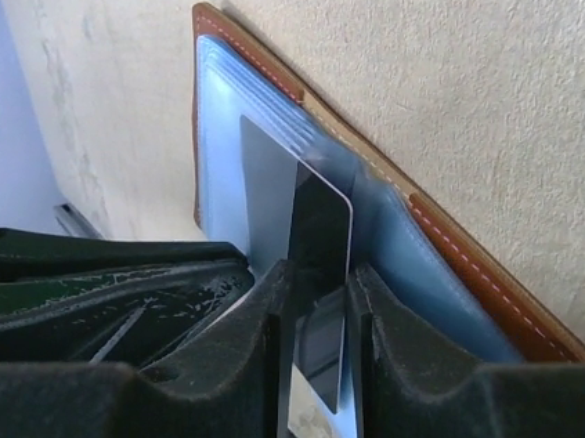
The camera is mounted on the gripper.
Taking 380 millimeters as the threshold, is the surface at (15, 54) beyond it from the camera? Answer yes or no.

Yes.

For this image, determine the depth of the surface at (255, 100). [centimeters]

15.5

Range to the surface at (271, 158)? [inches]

6.1

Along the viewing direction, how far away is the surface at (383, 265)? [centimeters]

13.6

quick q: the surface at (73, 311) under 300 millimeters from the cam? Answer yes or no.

Yes.

